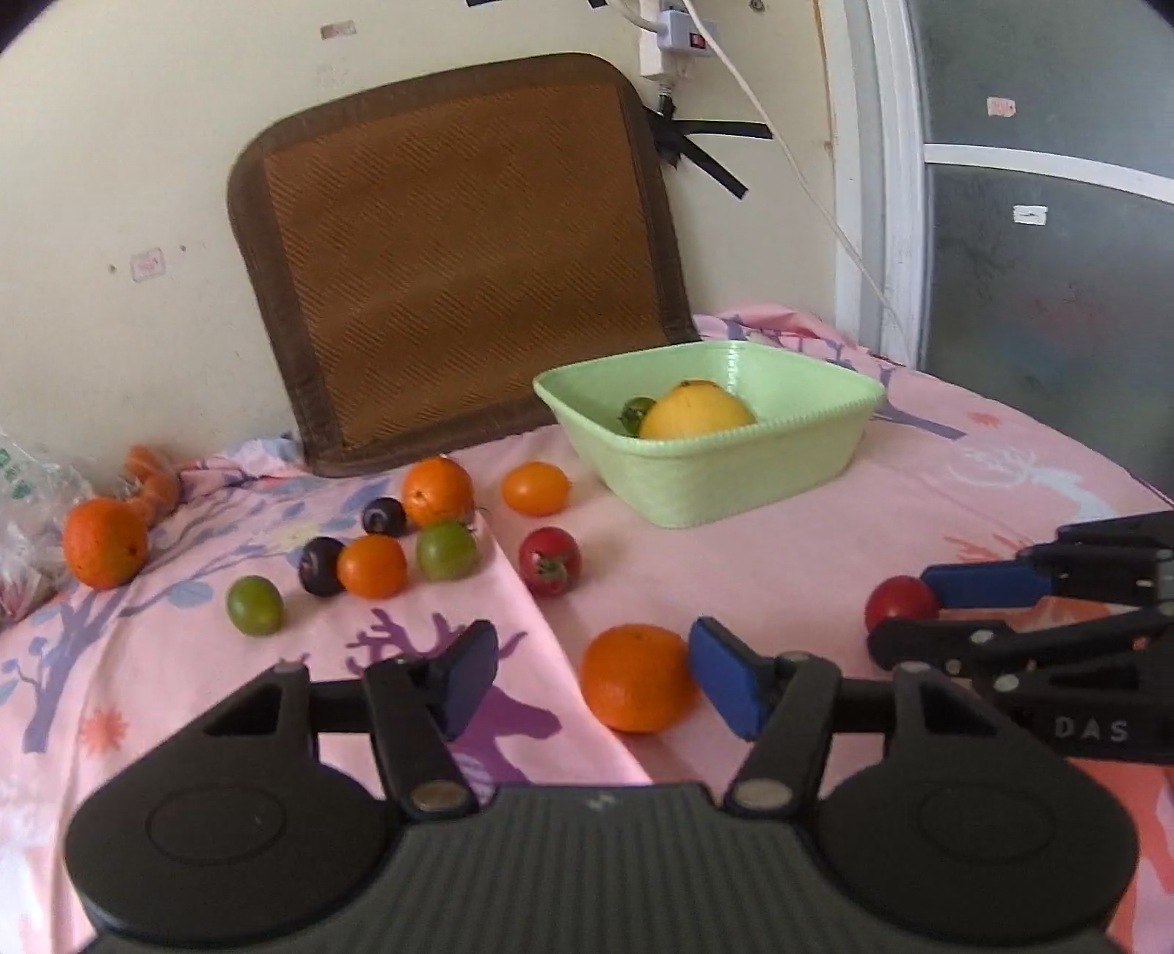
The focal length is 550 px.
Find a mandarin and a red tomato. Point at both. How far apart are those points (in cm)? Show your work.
Mandarin: at (637, 677), depth ≈ 15.3 cm
Red tomato: at (549, 560), depth ≈ 22.0 cm
Difference in the image plane ≈ 4.2 cm
Depth difference = 22.0 - 15.3 = 6.7 cm
Total distance = sqrt(difference in the image plane^2 + depth difference^2) = sqrt(4.2^2 + 6.7^2) = 7.9 cm
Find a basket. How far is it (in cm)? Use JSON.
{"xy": [734, 470], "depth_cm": 25.2}
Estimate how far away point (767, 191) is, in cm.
53.5
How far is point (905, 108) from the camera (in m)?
0.421
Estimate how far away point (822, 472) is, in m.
0.287
